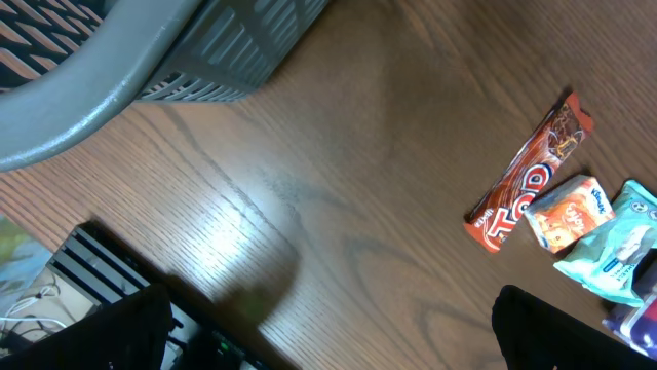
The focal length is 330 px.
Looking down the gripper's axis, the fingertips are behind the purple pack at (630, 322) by 173 millimetres.
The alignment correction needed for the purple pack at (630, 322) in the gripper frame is 308 millimetres right and 203 millimetres down.
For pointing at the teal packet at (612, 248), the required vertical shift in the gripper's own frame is down.
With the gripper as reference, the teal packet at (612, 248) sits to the right.
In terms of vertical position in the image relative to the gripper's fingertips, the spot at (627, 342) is further down.
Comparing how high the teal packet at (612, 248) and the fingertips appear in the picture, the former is higher.
